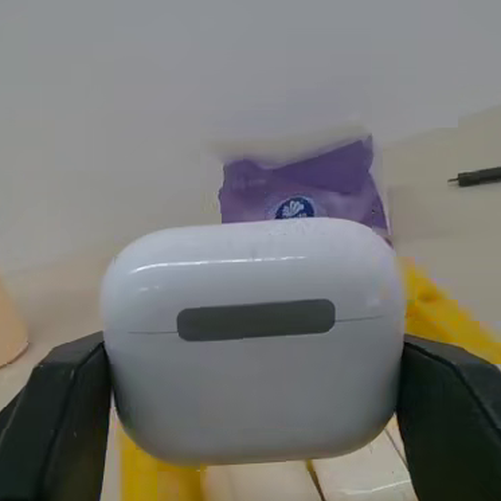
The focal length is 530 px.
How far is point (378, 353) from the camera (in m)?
0.09
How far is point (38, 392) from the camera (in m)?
0.07
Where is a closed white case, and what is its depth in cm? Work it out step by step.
Position in the image: (254, 335)
Edges: (106, 351), (402, 332)
Size in pixels = √((402 − 106)² + (351 − 332)²) = 297 px
Physical size ≈ 4.9 cm
Depth = focal length × physical size ÷ size in pixels = 530 × 4.9 ÷ 297 = 8.7 cm
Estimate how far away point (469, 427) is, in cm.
6.9
